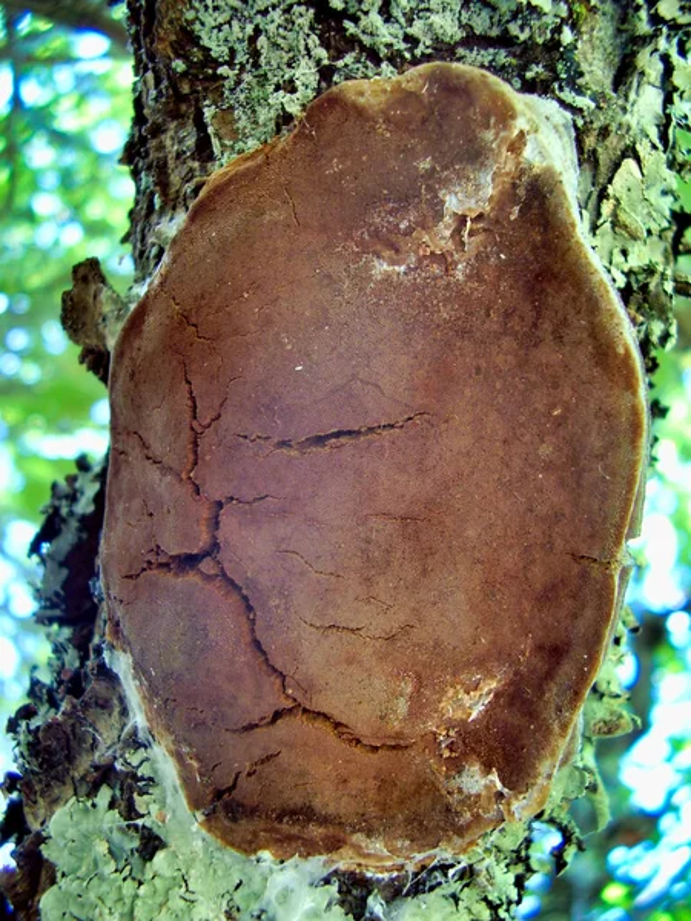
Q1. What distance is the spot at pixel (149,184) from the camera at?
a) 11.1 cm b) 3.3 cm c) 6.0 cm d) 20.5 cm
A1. d)

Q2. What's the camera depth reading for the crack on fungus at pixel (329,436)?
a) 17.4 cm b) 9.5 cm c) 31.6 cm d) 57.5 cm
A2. a)

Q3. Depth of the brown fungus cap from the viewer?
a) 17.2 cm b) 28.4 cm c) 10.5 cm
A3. a)

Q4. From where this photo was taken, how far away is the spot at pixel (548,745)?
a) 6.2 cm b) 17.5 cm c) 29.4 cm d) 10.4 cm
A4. b)

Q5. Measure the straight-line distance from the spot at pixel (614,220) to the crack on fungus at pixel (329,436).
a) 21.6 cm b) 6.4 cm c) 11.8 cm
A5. b)

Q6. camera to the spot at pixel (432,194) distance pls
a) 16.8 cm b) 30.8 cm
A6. a)

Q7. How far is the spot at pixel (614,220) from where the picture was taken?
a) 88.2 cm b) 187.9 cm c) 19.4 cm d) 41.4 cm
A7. c)

